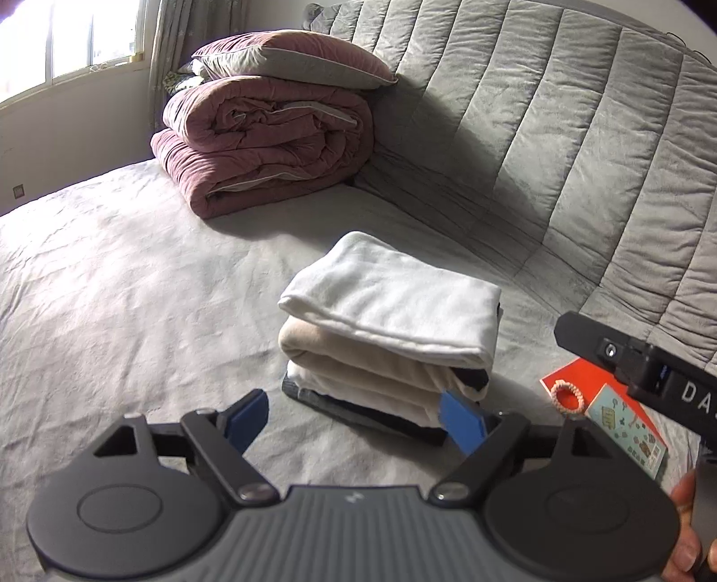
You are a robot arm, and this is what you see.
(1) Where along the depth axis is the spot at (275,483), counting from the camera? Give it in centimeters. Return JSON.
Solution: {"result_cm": 30.6}
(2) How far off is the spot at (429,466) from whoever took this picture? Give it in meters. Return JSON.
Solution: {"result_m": 0.338}
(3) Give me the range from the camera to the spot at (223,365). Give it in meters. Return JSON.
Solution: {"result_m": 0.403}
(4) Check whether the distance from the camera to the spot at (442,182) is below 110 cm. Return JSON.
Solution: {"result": true}
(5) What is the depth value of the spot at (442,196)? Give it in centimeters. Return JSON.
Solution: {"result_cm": 72.9}
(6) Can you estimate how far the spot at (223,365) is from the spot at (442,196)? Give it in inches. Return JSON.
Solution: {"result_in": 23.7}
